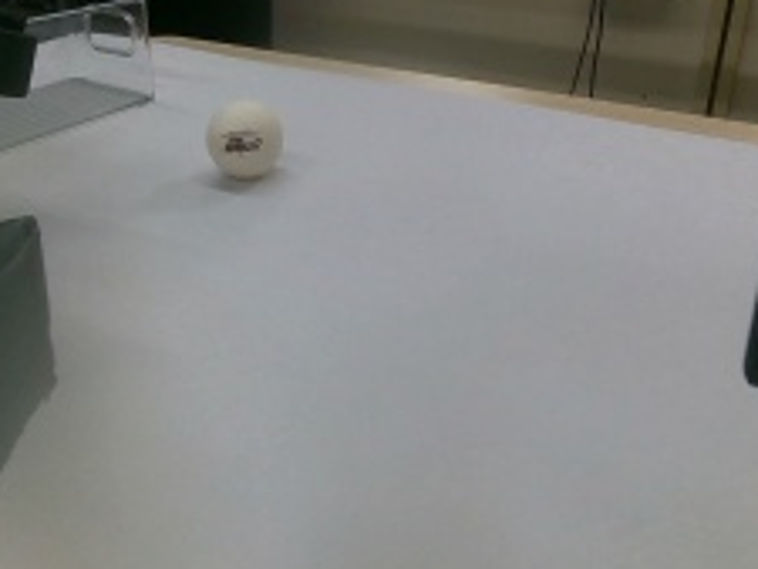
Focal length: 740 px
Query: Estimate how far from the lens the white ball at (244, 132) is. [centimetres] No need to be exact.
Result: Maybe 37 centimetres.
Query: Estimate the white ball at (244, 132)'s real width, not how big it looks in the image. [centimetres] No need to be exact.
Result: 4 centimetres
